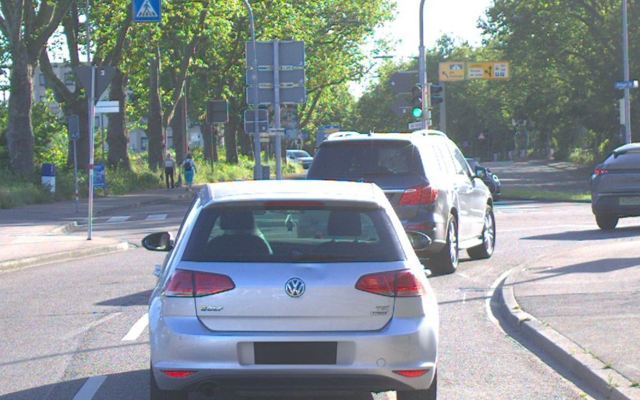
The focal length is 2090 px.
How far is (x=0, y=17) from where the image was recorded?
73.1m

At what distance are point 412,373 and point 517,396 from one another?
244cm

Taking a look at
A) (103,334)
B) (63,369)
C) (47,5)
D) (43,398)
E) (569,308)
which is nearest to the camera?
(43,398)

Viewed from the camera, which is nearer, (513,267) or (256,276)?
(256,276)

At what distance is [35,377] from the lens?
1524cm

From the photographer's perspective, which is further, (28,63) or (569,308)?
(28,63)

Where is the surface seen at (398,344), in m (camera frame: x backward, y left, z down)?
(-11.75, -0.44, 0.81)

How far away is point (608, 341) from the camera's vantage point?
1692 centimetres

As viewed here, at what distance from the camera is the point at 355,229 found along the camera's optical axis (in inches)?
470

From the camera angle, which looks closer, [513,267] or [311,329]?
[311,329]

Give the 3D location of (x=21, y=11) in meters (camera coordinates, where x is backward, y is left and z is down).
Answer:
(-72.91, 10.42, -6.55)

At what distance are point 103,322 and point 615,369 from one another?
262 inches

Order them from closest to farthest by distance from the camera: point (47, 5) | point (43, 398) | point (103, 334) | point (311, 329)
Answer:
point (311, 329) → point (43, 398) → point (103, 334) → point (47, 5)

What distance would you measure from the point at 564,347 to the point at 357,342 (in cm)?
545

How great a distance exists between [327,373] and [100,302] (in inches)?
457

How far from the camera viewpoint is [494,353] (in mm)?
16962

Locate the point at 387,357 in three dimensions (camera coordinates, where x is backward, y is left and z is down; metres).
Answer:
(-11.76, -0.38, 0.88)

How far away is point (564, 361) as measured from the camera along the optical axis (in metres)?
16.5

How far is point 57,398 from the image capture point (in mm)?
13913

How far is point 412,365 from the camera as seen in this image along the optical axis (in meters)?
11.8

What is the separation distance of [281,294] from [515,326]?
7.95 meters

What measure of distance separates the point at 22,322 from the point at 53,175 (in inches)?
2055

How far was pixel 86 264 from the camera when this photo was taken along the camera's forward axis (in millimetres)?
31316
